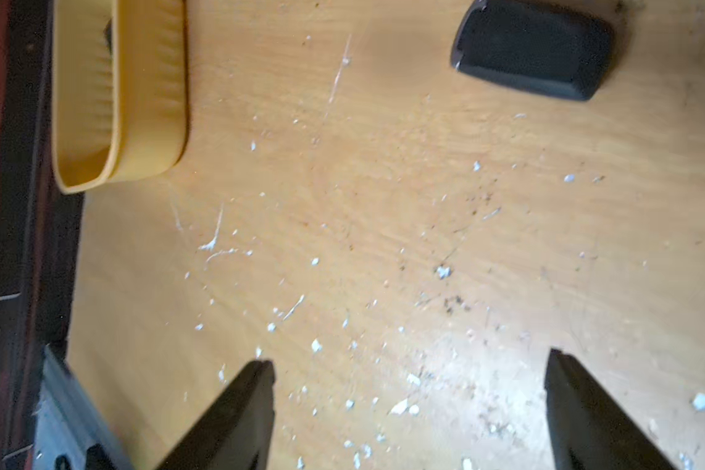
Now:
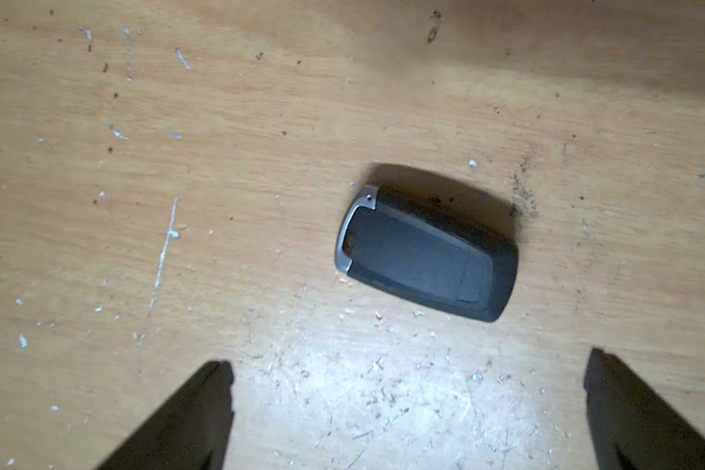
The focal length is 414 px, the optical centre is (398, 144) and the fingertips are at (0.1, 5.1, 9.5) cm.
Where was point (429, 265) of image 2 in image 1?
[524, 47]
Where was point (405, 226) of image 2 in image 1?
[506, 15]
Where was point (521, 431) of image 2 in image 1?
[612, 237]
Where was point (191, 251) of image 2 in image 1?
[355, 73]
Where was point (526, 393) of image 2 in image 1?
[620, 197]
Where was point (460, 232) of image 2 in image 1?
[553, 11]
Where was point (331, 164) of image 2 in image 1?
out of view
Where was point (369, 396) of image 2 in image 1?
[468, 193]
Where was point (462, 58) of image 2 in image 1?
out of view
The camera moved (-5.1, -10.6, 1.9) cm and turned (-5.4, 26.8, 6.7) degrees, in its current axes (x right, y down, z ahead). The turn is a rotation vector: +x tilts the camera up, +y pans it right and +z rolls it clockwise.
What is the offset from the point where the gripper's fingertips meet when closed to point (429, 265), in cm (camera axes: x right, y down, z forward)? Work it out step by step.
Match in image 1: (524, 47)
Lens distortion: small
Without the rotation = (524, 47) rotated by (5.4, -26.8, -6.7) degrees = (312, 4)
Disparity in y = 4 − 265 = -261 px
Pixels from centre = 4 − 144 = -140 px
Depth = (focal length × move down − pixels from centre × move ahead) ÷ disparity = (414 × (-10.6) − (-140) × 1.9) ÷ (-261) = (-4388.4 − (-266)) ÷ (-261) = -4122.4 ÷ (-261) = 15.8 cm
Right of the camera ≈ 1.2 cm
Down from the camera ≈ 4.3 cm
From the fingertips = (right, down, depth) − fingertips = (1.2, 4.3, 15.8) − (0.1, 5.1, 9.5) = (1.1, -0.8, 6.3) cm
Between the fingers? no
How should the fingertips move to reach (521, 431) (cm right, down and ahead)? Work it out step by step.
Match in image 1: (612, 237)
Lens distortion: small
Without the rotation = (612, 237) rotated by (5.4, -26.8, -6.7) degrees = (407, 176)
Disparity in y = 176 − 431 = -255 px
Pixels from centre = 176 − 144 = 32 px
Depth = (focal length × move down − pixels from centre × move ahead) ÷ disparity = (414 × (-10.6) − 32 × 1.9) ÷ (-255) = (-4388.4 − 60.8) ÷ (-255) = -4449.2 ÷ (-255) = 17.4 cm
Right of the camera ≈ 5.2 cm
Down from the camera ≈ 11.2 cm
From the fingertips = (right, down, depth) − fingertips = (5.2, 11.2, 17.4) − (0.1, 5.1, 9.5) = (5.1, 6.1, 7.9) cm
Between the fingers? no
